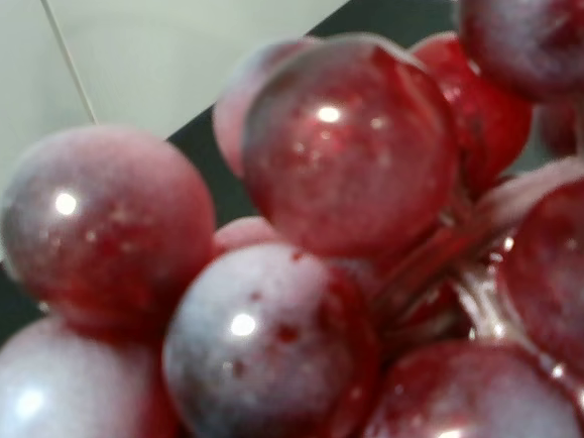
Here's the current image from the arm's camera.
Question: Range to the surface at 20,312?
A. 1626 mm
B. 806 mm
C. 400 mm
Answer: C.

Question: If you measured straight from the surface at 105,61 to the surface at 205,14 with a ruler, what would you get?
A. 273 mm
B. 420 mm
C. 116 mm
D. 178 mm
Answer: C.

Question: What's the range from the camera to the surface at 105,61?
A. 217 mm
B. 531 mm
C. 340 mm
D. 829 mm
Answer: B.

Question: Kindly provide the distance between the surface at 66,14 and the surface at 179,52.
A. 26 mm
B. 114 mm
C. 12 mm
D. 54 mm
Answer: B.

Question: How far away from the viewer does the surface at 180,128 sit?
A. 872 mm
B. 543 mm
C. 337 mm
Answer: B.

